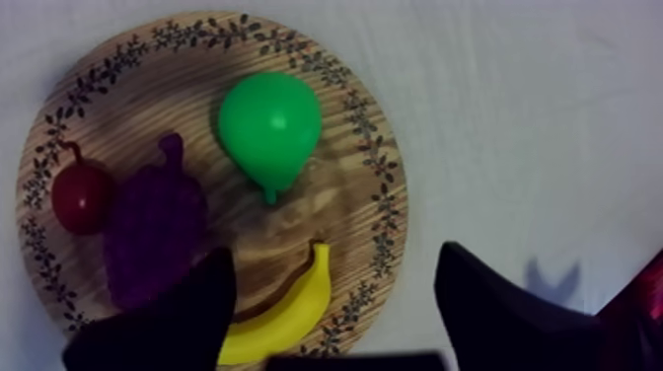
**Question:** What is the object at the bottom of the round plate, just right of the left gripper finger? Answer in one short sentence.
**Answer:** It is a toy banana.

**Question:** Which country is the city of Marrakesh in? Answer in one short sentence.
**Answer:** Marrakesh is in Morocco.

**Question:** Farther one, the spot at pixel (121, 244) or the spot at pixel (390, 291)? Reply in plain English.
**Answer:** Between the spot at pixel (390, 291) and the spot at pixel (121, 244), the one that lies farther from the camera is the spot at pixel (390, 291).

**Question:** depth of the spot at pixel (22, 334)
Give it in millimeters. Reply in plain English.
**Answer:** Along the camera's viewing axis, the spot at pixel (22, 334) is 241 millimetres out.

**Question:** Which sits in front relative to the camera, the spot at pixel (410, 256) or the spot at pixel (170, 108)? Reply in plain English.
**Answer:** Measured from the camera, the closer of the spot at pixel (410, 256) and the spot at pixel (170, 108) is the spot at pixel (170, 108).

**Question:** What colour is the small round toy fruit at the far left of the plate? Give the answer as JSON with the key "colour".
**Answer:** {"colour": "red"}

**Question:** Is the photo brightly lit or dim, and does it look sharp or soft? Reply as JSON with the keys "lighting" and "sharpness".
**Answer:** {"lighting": "dim", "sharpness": "soft"}

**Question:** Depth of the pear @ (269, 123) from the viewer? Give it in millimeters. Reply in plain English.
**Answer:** Measured from the camera, the pear @ (269, 123) is 239 millimetres away.

